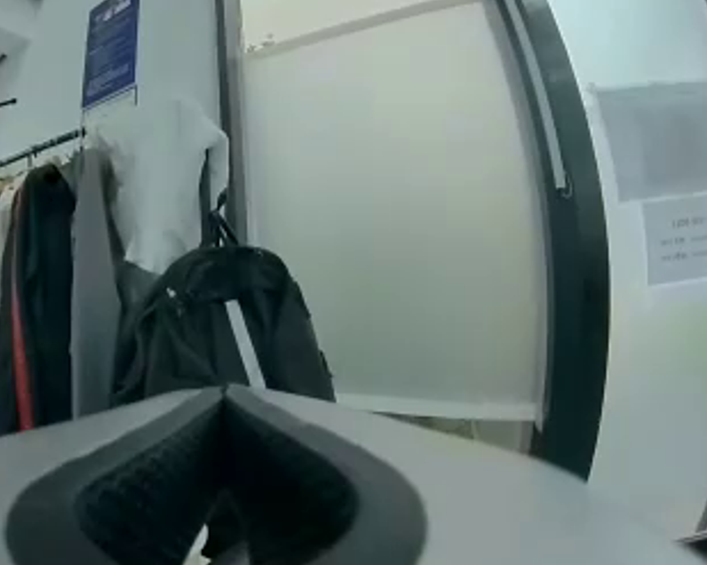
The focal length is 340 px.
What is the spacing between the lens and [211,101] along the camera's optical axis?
3.178ft

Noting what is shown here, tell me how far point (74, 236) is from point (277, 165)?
72.0 centimetres

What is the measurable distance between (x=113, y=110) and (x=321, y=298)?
902 millimetres

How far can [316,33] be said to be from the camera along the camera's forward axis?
1009 millimetres

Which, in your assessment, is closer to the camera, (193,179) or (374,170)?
(193,179)

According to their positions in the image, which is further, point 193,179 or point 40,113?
point 40,113

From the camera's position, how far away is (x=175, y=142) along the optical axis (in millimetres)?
617

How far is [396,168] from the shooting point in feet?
3.301

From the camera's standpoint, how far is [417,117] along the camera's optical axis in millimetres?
979

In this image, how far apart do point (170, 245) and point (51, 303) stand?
0.931ft

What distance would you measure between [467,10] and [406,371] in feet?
3.596

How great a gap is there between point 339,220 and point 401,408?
59.4 cm

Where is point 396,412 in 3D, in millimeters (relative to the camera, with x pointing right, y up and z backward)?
(142, -392, -1087)

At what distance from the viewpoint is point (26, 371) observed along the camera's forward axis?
1.649 ft

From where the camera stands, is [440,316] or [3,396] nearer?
[3,396]

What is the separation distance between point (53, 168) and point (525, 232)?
1209 millimetres

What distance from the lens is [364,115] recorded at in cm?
100.9

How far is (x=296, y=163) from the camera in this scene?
3.503 feet

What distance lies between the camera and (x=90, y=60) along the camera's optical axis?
2.657ft

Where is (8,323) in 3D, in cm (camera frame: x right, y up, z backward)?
(-70.2, -12.4, -49.2)

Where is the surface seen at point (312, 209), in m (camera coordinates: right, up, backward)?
(-0.122, 0.227, -1.073)
